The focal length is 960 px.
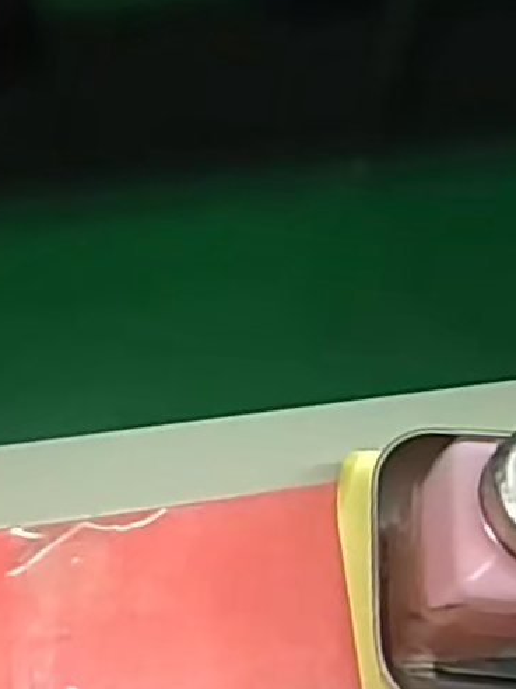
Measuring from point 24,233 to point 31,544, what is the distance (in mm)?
300

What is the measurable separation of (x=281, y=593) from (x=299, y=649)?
22 mm

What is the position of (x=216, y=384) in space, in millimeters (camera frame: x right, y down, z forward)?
(-30, 28, 677)

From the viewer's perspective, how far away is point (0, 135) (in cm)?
60.0

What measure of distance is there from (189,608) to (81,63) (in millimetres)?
375

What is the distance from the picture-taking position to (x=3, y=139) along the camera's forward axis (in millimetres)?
602

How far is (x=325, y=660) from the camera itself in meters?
0.36

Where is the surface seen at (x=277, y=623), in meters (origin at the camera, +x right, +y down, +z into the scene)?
(0.007, 0.108, 0.369)

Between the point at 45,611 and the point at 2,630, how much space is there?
1.8 centimetres

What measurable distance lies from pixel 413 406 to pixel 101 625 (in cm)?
17.6

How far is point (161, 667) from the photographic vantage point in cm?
36.2

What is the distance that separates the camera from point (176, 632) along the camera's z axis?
36.8 centimetres

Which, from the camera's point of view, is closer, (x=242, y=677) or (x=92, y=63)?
(x=242, y=677)

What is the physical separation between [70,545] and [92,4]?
0.36m

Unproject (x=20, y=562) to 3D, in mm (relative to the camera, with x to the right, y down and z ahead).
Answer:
(-95, 87, 375)

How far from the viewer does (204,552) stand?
0.38 meters

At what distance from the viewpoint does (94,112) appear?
2.041 feet

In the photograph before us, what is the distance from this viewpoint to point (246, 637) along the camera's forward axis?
1.205ft

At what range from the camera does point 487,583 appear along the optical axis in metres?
0.28

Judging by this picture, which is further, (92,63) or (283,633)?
(92,63)
